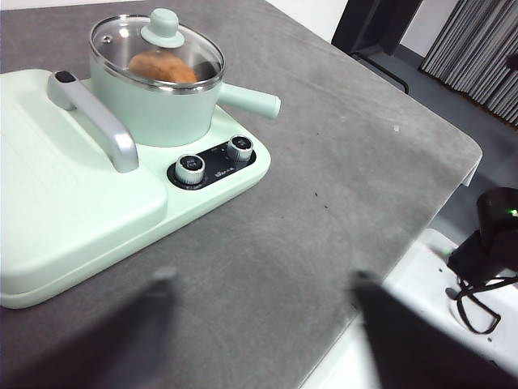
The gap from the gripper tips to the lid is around thirty-eight centimetres.
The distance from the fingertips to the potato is thirty-seven centimetres.
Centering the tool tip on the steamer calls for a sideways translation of twelve centimetres left.
